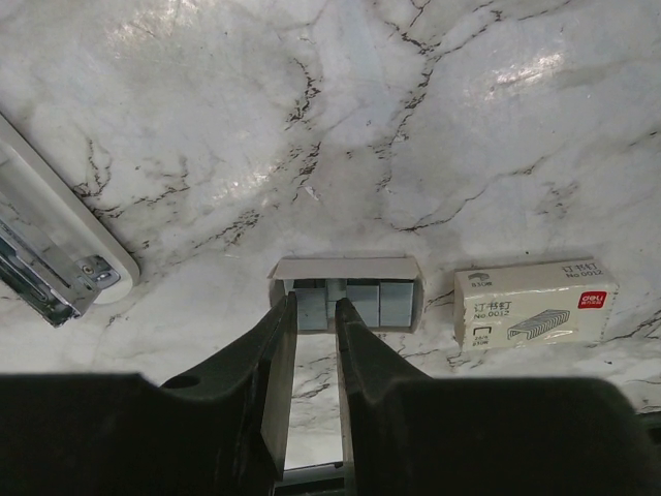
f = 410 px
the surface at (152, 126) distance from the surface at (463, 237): 11.6cm
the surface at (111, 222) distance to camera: 15.5cm
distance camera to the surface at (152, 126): 13.3cm
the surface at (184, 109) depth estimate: 13.0cm
